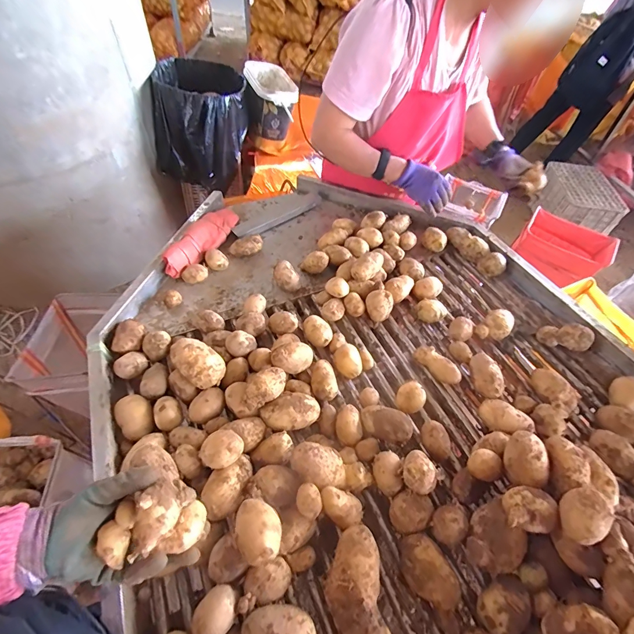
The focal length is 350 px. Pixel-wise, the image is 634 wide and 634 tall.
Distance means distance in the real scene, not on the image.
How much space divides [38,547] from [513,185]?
1.262 m

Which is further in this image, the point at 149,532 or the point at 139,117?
the point at 139,117

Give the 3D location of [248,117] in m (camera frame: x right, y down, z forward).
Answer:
(-0.314, -0.917, 1.608)

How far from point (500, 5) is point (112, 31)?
1.322m

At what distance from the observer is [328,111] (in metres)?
0.815

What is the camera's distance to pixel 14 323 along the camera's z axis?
169.7cm

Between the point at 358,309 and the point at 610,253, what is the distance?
125.3 cm

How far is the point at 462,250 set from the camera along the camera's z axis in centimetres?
95.2

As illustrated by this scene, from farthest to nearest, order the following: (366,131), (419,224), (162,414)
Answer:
(419,224) → (366,131) → (162,414)

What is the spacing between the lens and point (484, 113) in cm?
106.6

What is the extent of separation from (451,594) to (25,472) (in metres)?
0.917

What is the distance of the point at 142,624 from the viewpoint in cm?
46.3

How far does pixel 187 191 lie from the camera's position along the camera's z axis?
1767 mm

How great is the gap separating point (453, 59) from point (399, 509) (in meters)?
0.932

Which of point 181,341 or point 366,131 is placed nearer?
point 181,341

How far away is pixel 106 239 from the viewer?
5.448 feet

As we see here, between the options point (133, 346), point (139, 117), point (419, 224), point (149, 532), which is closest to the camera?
point (149, 532)

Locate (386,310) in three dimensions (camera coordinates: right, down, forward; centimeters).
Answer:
(15.6, -1.4, 78.4)

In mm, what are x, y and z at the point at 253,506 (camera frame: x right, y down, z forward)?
(-88, 264, 485)

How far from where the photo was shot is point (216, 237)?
934 millimetres

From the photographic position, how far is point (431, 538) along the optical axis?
522mm

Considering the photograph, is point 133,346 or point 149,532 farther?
point 133,346

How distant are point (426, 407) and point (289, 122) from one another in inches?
61.39
